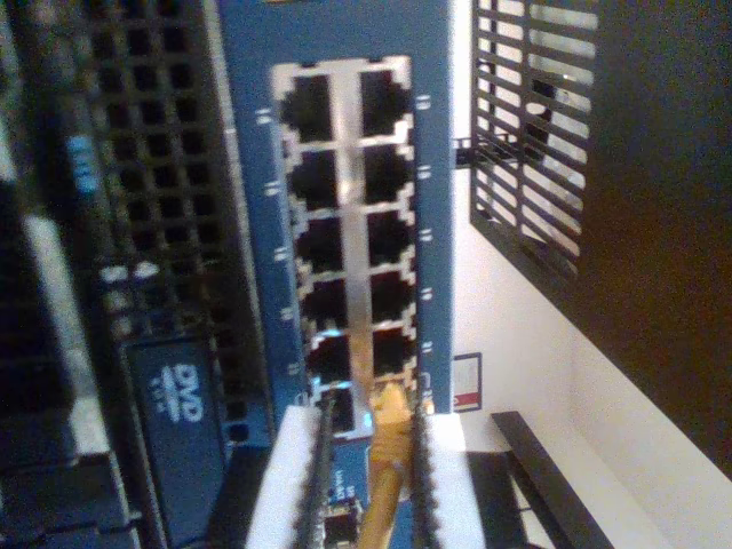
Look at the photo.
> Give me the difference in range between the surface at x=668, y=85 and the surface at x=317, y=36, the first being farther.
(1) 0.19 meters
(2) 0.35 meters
1
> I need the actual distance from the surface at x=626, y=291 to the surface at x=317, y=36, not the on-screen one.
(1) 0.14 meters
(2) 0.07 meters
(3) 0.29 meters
3
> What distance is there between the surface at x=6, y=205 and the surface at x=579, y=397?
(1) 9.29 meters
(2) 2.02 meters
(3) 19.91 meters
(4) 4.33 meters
4
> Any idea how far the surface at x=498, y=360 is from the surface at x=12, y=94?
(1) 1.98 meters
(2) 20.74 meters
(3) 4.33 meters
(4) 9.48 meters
3
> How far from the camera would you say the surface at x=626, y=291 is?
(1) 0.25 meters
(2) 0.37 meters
2
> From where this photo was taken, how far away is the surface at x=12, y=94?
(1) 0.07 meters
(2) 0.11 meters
2
